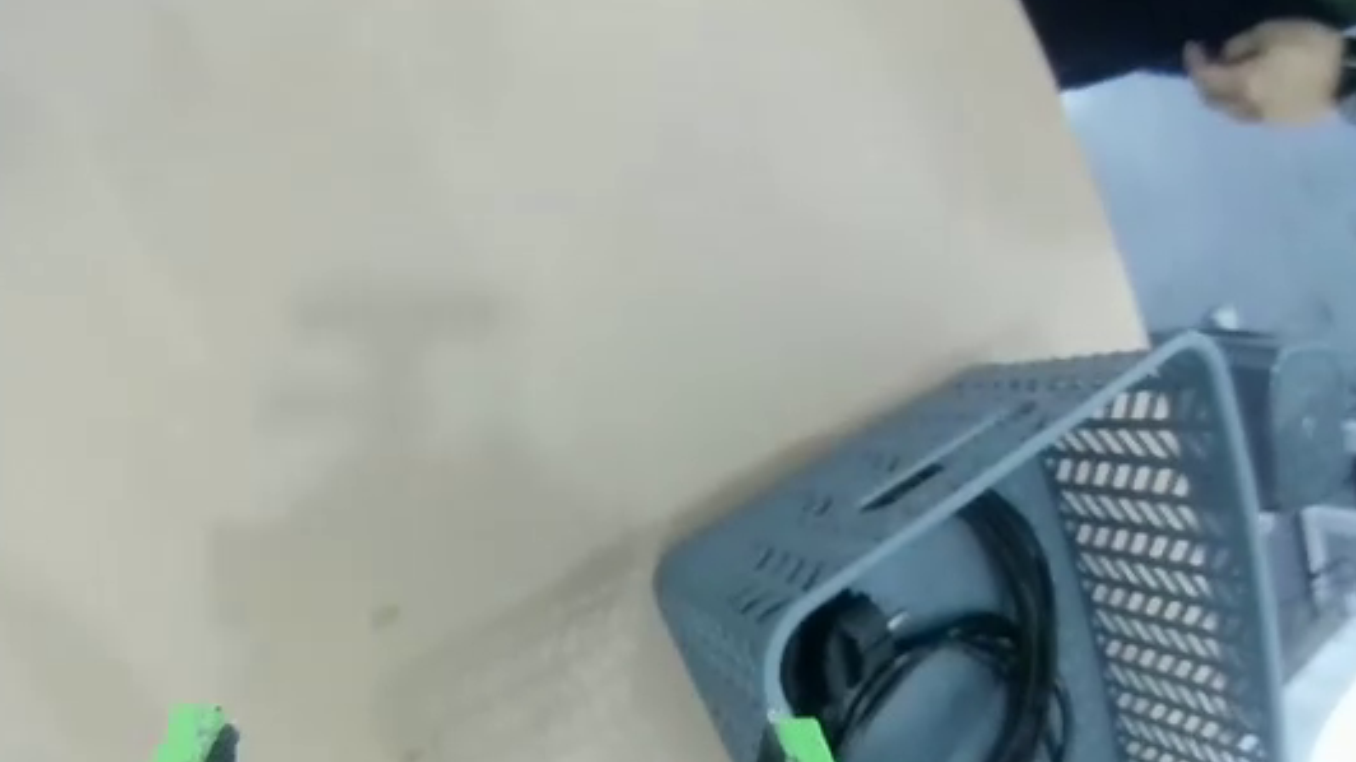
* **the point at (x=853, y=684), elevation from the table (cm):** 3.5
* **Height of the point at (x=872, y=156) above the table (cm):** 0.0
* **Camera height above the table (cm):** 34.8
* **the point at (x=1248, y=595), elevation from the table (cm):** 11.6
